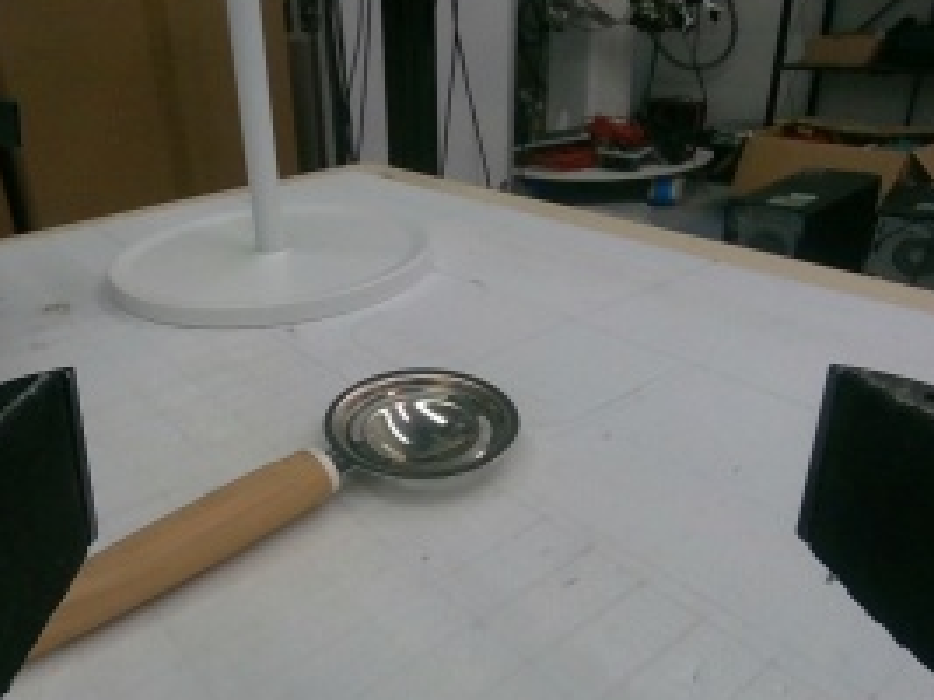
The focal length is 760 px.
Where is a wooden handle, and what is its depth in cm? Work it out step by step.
Pixel: (222, 523)
Endpoints: (160, 518), (190, 574)
Span in the image = √((190 − 160)² + (574 − 518)²) = 64 px
True span ≈ 1.9 cm
Depth = focal length × true span / span in the image = 760 × 1.9 / 64 = 22.6 cm
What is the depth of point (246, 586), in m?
0.232
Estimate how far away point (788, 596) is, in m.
0.211
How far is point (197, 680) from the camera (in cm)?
20.0
